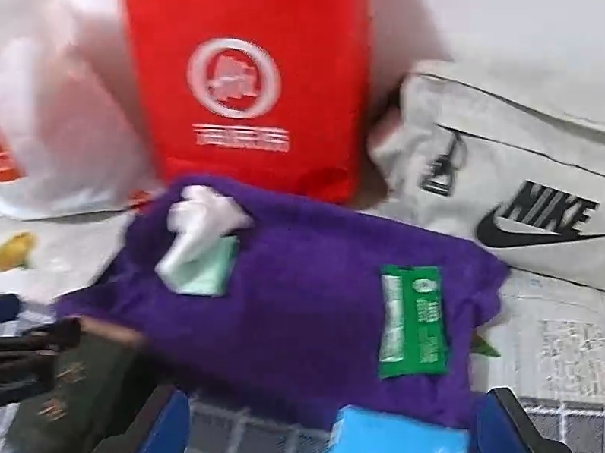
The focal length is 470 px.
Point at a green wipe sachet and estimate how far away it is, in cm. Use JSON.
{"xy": [413, 322], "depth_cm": 40.5}
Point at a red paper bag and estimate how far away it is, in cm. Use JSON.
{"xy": [248, 72], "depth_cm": 40.0}
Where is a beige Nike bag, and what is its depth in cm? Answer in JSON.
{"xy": [536, 187], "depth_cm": 40.5}
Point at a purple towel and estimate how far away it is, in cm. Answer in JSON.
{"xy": [309, 299], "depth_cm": 42.8}
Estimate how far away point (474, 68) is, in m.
0.400
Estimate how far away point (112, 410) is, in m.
0.293
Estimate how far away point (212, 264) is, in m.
0.438
